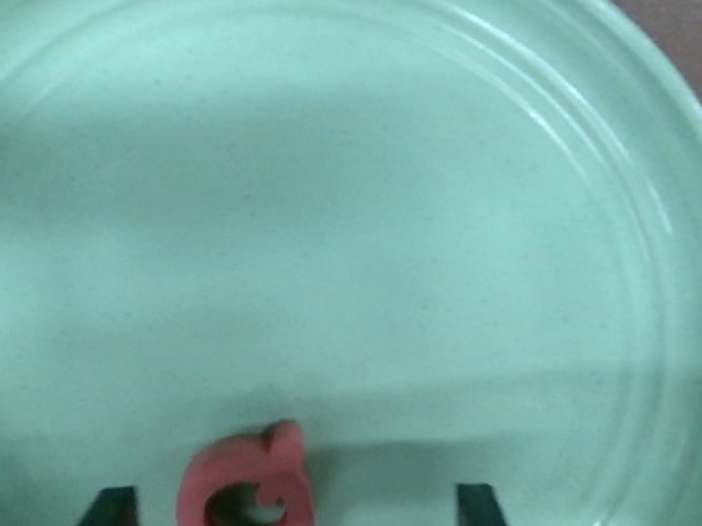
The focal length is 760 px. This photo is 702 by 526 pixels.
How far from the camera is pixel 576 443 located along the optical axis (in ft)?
0.57

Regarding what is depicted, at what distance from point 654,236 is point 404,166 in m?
0.05

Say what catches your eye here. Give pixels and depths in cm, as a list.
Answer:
- light green plate [303,26]: 14.9 cm

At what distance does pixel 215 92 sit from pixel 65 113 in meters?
0.03

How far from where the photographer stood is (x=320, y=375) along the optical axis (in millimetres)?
172

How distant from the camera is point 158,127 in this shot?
0.16 meters

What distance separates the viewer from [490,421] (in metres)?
0.17

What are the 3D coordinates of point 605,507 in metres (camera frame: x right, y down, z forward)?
(0.058, 0.056, 0.174)

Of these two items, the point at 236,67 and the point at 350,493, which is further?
the point at 350,493

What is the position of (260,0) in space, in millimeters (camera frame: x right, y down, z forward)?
(-18, -52, 147)

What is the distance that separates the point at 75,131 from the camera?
0.515 ft

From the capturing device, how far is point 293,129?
157 mm

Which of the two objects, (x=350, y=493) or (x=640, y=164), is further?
(x=350, y=493)

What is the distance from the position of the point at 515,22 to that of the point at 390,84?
0.03m

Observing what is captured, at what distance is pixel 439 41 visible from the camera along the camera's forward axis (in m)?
0.15

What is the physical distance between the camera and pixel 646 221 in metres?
0.15

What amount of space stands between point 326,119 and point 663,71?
0.07 m
